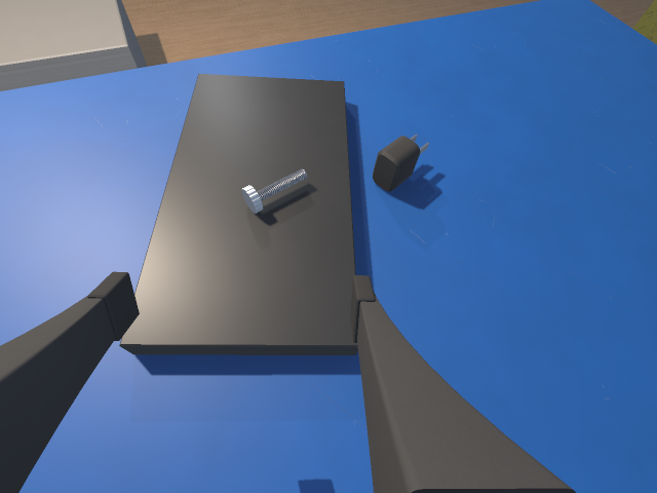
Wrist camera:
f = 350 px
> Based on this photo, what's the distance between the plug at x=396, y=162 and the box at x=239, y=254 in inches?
5.3 in
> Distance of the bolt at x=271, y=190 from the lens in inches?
9.7 in
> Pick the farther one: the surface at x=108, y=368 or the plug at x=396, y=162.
the plug at x=396, y=162
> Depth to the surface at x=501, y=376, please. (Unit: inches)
8.8 in
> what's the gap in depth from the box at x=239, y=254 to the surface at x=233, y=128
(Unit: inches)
2.4 in
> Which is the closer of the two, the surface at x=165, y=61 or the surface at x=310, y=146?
the surface at x=310, y=146
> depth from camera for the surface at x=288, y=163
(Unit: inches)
10.9 in
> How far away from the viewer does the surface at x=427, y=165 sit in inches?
12.5 in
